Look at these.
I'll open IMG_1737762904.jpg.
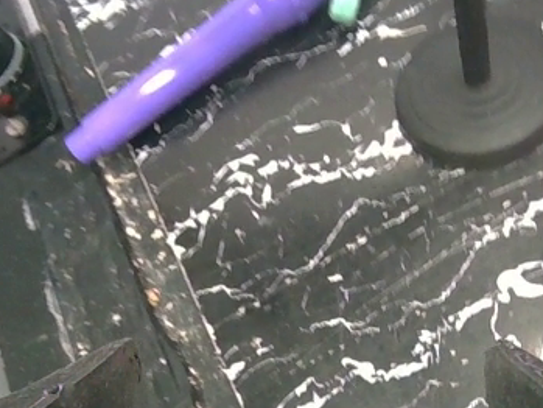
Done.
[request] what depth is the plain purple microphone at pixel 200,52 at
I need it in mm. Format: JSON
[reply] {"value_mm": 468}
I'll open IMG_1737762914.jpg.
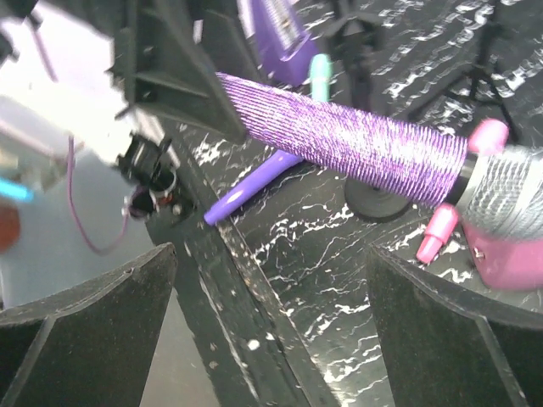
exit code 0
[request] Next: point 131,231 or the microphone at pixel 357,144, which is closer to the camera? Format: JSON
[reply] {"value": "microphone at pixel 357,144"}
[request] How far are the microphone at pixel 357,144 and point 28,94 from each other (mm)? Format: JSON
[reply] {"value_mm": 497}
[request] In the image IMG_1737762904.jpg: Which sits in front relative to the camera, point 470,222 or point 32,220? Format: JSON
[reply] {"value": "point 470,222"}
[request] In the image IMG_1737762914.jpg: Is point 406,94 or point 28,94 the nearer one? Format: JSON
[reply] {"value": "point 28,94"}
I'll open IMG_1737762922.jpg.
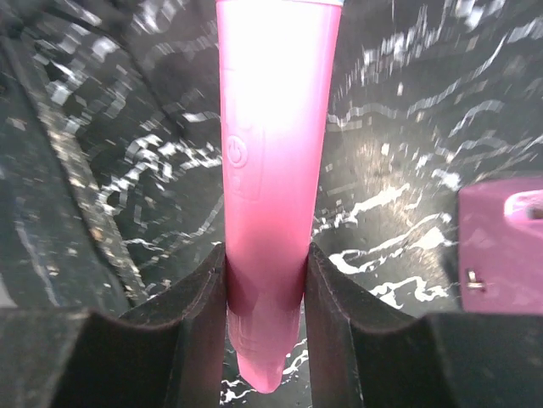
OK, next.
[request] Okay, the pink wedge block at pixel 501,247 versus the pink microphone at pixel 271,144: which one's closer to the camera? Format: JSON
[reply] {"value": "pink microphone"}
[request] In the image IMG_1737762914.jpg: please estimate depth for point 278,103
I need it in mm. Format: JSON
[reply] {"value_mm": 211}
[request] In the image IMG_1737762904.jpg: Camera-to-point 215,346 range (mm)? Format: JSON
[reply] {"value_mm": 395}
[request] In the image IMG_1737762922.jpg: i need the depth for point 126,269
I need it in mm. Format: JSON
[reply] {"value_mm": 335}
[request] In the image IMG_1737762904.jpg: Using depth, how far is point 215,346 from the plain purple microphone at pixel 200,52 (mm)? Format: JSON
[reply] {"value_mm": 217}
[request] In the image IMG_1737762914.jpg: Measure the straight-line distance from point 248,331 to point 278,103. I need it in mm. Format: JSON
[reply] {"value_mm": 407}
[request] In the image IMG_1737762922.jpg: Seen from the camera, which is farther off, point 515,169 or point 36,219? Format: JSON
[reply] {"value": "point 36,219"}
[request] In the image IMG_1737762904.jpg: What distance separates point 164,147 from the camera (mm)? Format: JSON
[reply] {"value_mm": 485}
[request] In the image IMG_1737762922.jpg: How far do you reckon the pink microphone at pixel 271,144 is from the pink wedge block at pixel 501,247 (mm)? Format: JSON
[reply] {"value_mm": 178}
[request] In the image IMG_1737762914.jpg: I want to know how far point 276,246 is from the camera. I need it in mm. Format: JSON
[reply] {"value_mm": 563}
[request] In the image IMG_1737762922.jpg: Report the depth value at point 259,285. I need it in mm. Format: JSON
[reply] {"value_mm": 120}
